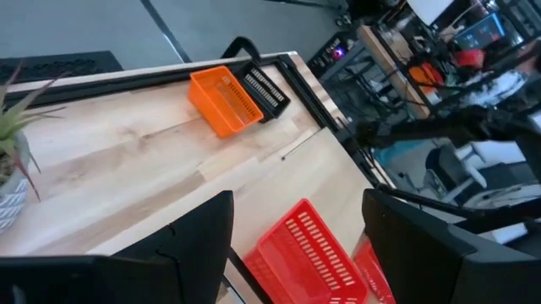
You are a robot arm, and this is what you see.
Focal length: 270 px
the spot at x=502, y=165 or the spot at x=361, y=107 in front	the spot at x=502, y=165
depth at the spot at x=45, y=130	0.40 m
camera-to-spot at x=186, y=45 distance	1.96 m
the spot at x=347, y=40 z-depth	2.55 m
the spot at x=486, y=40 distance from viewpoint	2.75 m
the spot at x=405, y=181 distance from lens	2.85 m
